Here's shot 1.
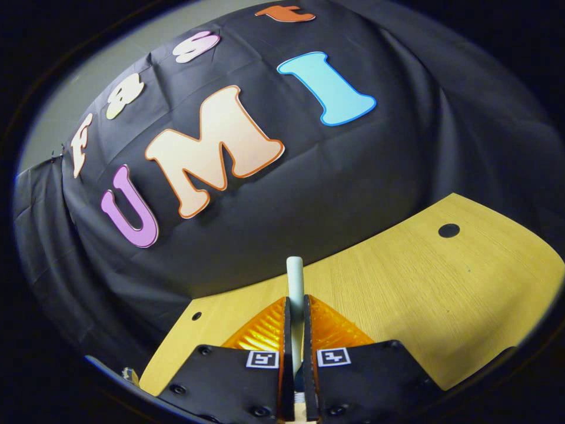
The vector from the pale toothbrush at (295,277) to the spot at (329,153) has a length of 39.4 centimeters.
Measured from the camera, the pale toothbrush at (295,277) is 13.5 centimeters away.
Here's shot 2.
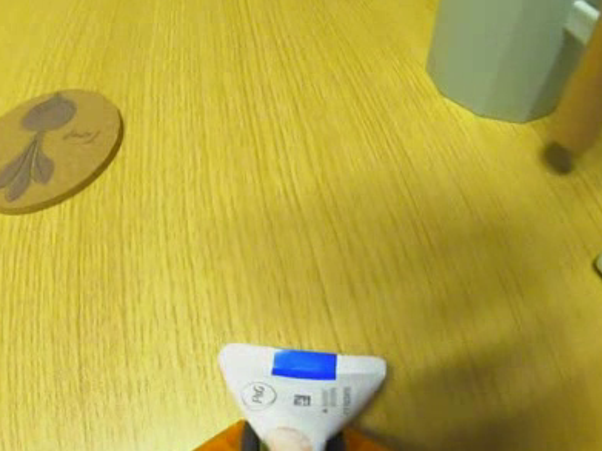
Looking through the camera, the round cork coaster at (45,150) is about 21.0 centimeters away.
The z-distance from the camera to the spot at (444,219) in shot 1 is 35.9 centimeters.
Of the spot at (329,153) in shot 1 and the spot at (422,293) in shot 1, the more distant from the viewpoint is the spot at (329,153) in shot 1.
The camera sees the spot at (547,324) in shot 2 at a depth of 16.5 centimeters.
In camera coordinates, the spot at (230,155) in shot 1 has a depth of 45.4 centimeters.
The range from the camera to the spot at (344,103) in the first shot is 40.3 centimeters.
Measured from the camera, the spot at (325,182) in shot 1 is 46.3 centimeters away.
